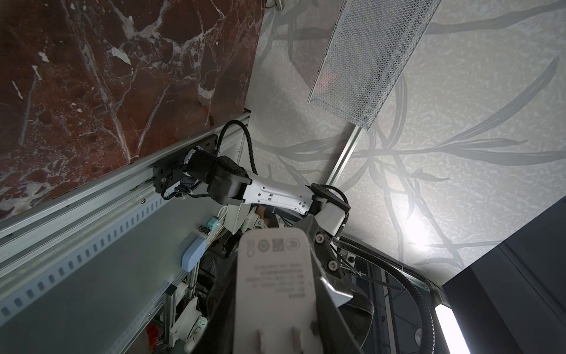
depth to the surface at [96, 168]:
28cm
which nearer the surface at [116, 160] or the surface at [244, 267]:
the surface at [244, 267]
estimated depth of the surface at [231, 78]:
51cm
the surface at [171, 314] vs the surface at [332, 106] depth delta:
18cm
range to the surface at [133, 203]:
36cm
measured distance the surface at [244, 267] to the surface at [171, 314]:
89cm
